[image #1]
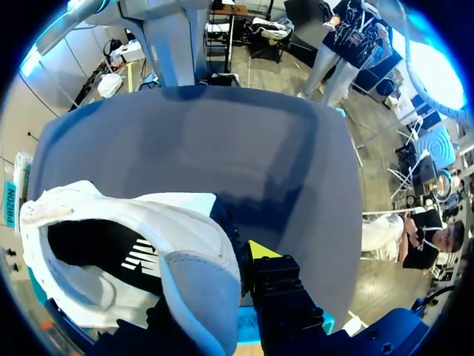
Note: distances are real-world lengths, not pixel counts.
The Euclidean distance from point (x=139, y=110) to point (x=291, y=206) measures 54.1 centimetres.
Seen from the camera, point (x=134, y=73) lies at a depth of 134.6 centimetres.
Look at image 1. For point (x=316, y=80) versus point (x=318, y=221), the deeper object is point (x=316, y=80).
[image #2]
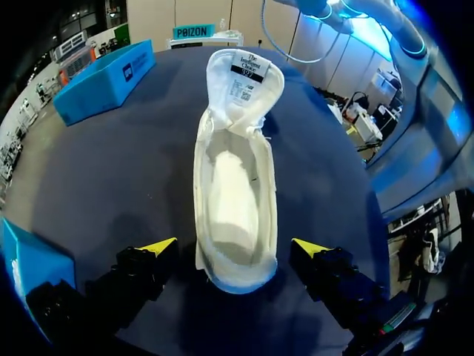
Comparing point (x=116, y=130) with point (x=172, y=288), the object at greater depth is point (x=116, y=130).
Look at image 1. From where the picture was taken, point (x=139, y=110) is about 39.7 centimetres away.
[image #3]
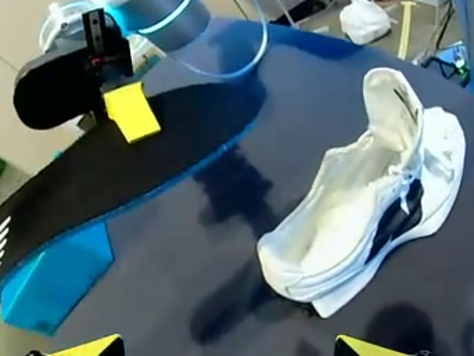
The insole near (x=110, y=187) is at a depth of 14.1 centimetres.
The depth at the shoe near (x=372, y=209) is 22.0 centimetres.
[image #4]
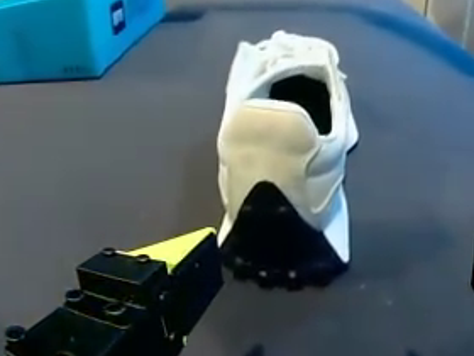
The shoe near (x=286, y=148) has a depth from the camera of 18.1 centimetres.
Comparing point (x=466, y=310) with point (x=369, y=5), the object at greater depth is point (x=369, y=5).
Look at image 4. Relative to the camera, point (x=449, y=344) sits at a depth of 17.6 centimetres.
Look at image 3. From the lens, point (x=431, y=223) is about 26.2 centimetres away.
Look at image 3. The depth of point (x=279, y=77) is 56.4 centimetres.
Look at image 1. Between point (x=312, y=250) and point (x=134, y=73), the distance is 242.5 centimetres.
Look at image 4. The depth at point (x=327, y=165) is 19.7 centimetres.
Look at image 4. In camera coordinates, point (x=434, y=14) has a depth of 185.7 centimetres.
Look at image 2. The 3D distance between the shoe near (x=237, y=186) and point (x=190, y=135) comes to 14.4 centimetres.
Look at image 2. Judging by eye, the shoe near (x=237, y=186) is 22.1 centimetres from the camera.
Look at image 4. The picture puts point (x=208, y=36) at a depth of 66.0 centimetres.
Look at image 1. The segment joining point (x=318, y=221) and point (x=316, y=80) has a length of 164.3 centimetres.
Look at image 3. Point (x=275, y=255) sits 23.3 centimetres from the camera.
